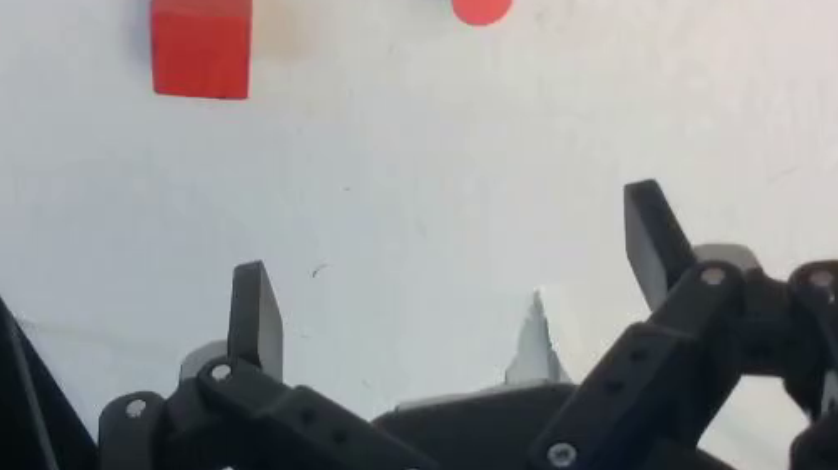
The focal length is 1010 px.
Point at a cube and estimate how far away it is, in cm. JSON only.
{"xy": [203, 0], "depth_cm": 50.9}
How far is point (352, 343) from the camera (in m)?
0.76
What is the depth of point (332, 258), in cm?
69.6
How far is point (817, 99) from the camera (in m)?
0.60
